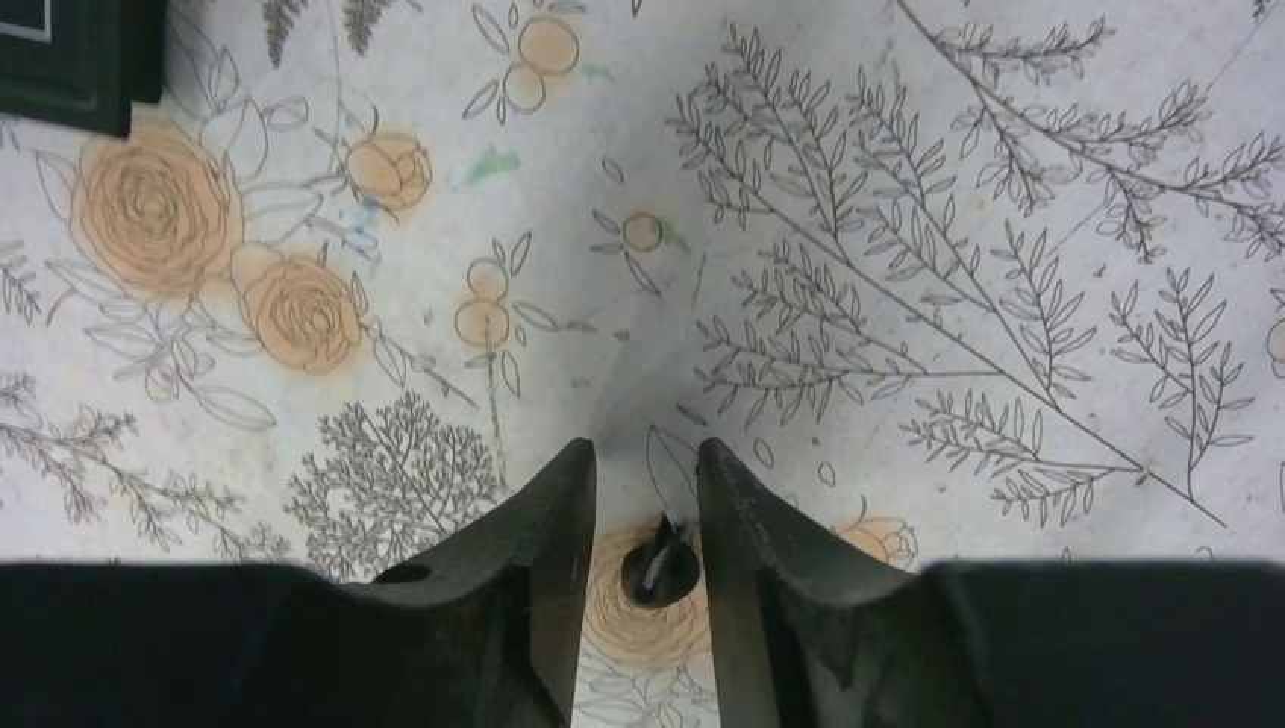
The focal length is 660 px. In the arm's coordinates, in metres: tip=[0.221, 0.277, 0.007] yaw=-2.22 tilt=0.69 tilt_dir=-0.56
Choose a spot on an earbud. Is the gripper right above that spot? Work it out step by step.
Earbud: at (661, 564)
Going straight down, the gripper lands at: (646, 445)
Gap right in the image ≈ 0.003 m
Gap up in the image ≈ -0.029 m
Image right, in the arm's axes = (cos(yaw), sin(yaw)) = (cos(-2.22), sin(-2.22)) = (-0.605, -0.797)
Image up, in the arm's axes = (-sin(yaw), cos(yaw)) = (0.797, -0.605)
Move = gap right * image right + gap up * image up = 0.003 * (-0.605, -0.797) + (-0.029) * (0.797, -0.605) = (-0.025, 0.015) m
Goal = tip + move = (0.221, 0.277) + (-0.025, 0.015) = (0.196, 0.292) m
Distance to move = sqrt((-0.025)^2 + 0.015^2) = 0.029 m
Lined up (within 0.02 m)? 0.029 >= 0.02, so no
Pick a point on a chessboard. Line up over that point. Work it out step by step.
Chessboard: at (61, 62)
Going straight down, the gripper lands at: (646, 445)
Gap right in the image ≈ -0.109 m
Gap up in the image ≈ 0.081 m
Image right, in the arm's axes = (cos(yaw), sin(yaw)) = (cos(-2.22), sin(-2.22)) = (-0.605, -0.797)
Image up, in the arm's axes = (-sin(yaw), cos(yaw)) = (0.797, -0.605)
Move = gap right * image right + gap up * image up = -0.109 * (-0.605, -0.797) + 0.081 * (0.797, -0.605) = (0.131, 0.038) m
Goal = tip + move = (0.221, 0.277) + (0.131, 0.038) = (0.352, 0.315) m
Distance to move = sqrt(0.131^2 + 0.038^2) = 0.136 m
Lined up before the move (within 0.02 m)? 0.136 >= 0.02, so no
